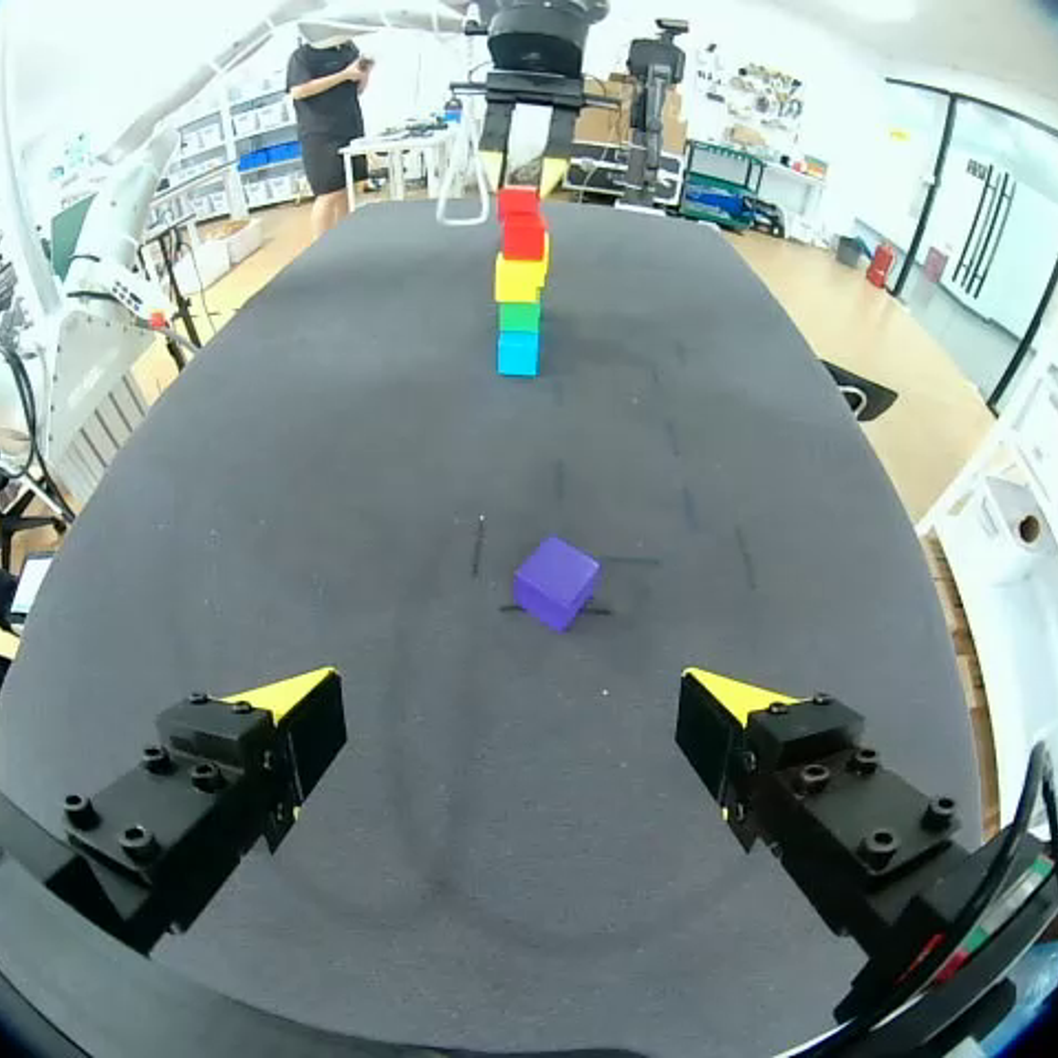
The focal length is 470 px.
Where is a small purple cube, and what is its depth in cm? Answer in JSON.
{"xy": [554, 583], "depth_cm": 21.2}
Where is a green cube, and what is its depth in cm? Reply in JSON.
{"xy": [516, 318], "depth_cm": 32.9}
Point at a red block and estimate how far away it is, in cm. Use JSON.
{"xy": [525, 232], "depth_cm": 28.8}
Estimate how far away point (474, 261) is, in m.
0.509
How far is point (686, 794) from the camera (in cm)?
17.8
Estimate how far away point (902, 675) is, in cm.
20.7
